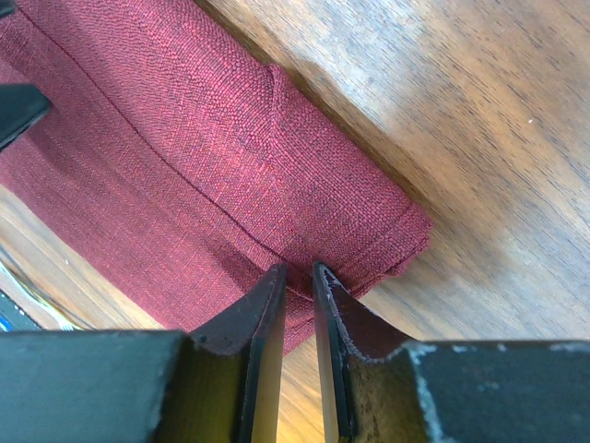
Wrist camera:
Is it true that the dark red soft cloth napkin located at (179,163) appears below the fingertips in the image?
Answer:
No.
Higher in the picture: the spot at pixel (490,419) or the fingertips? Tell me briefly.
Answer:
In the picture, the fingertips appear higher than the spot at pixel (490,419).
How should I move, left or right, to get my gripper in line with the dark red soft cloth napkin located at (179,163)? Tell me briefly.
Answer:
Confirmed: left.
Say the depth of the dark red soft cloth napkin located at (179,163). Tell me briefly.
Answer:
0.154 metres, roughly.
